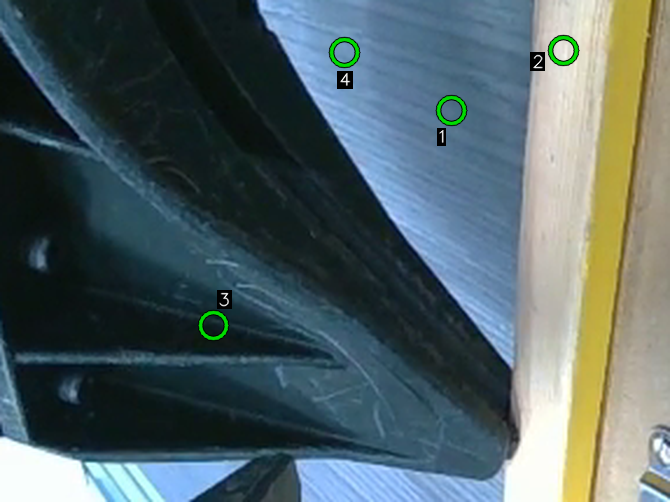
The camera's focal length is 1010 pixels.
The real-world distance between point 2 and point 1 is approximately 62 mm.
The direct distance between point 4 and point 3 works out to 88 mm.
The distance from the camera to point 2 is 135 mm.
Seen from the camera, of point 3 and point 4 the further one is point 4.
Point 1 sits 196 mm from the camera.
